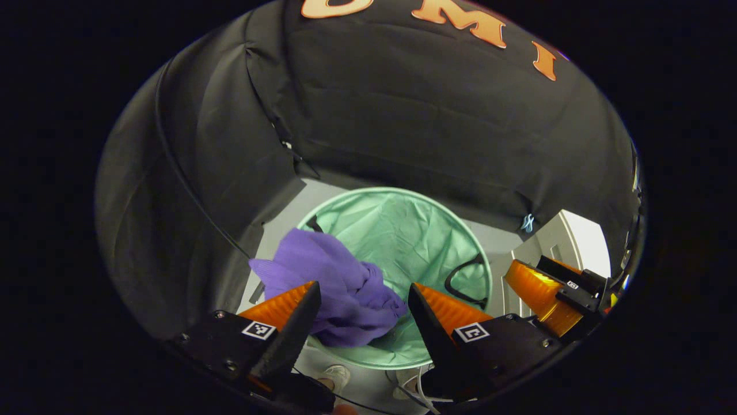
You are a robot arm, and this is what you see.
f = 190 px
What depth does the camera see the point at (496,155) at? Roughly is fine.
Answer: ~60 centimeters
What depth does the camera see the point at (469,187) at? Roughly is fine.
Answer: ~76 centimeters
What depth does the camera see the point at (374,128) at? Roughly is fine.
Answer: ~64 centimeters
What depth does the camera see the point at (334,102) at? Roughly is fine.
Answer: ~57 centimeters
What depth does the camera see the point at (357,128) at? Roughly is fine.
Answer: ~65 centimeters
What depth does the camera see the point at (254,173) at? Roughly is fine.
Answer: ~67 centimeters
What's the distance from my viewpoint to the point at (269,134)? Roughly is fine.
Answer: ~67 centimeters
